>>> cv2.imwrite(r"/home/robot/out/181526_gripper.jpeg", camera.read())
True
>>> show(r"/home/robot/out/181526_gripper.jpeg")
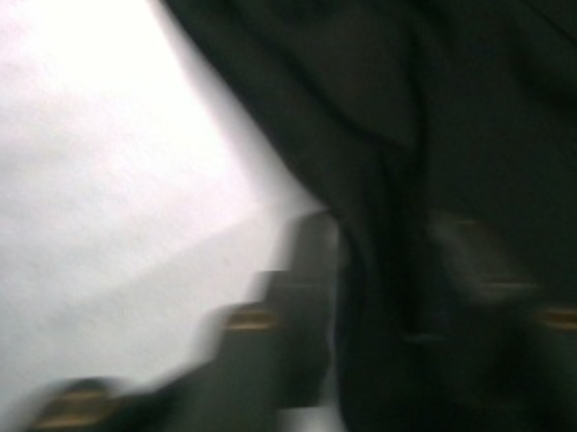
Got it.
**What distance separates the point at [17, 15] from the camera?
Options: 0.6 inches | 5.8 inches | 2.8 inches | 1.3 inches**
5.8 inches

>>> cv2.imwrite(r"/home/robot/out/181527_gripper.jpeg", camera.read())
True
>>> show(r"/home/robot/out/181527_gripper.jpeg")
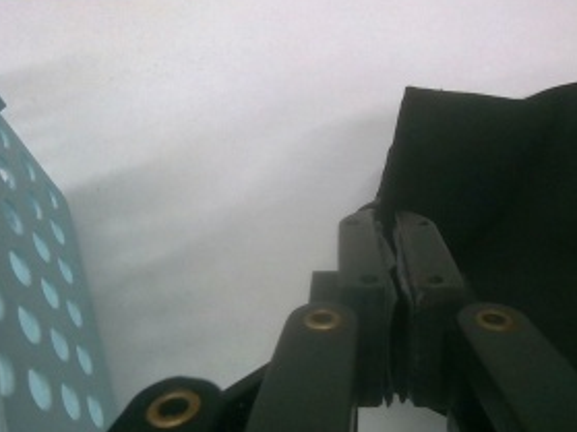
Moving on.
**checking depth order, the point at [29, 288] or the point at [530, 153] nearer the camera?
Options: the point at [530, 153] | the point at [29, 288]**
the point at [29, 288]

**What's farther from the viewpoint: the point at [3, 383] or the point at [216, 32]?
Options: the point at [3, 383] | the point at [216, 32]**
the point at [216, 32]

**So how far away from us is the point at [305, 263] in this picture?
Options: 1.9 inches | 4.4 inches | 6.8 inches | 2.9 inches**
6.8 inches

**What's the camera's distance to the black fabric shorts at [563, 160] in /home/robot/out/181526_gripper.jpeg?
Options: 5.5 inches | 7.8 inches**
5.5 inches

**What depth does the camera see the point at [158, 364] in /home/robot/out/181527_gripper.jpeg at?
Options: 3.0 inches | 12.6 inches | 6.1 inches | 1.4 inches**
6.1 inches

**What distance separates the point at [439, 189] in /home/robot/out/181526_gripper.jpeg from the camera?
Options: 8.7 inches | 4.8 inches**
4.8 inches

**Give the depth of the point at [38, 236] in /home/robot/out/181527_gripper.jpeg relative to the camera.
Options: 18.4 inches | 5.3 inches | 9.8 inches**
5.3 inches

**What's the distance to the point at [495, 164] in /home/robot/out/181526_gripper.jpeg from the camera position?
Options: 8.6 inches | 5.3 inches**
5.3 inches

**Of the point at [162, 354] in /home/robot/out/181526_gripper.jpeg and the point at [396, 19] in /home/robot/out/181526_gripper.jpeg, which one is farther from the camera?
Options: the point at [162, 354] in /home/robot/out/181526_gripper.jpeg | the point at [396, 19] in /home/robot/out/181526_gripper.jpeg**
the point at [396, 19] in /home/robot/out/181526_gripper.jpeg

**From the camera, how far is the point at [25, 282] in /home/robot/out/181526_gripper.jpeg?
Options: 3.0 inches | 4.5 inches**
4.5 inches

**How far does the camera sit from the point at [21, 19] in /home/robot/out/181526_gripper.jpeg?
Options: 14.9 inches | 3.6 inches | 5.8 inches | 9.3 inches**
5.8 inches

